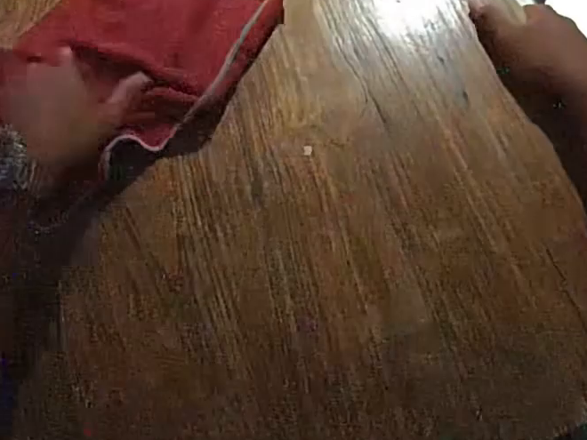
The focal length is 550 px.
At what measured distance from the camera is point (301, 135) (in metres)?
0.444

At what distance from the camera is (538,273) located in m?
0.370

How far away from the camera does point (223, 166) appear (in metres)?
0.446

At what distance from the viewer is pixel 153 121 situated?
452 millimetres

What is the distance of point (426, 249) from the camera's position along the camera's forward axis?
1.290 ft

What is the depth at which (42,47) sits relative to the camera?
1.644 feet
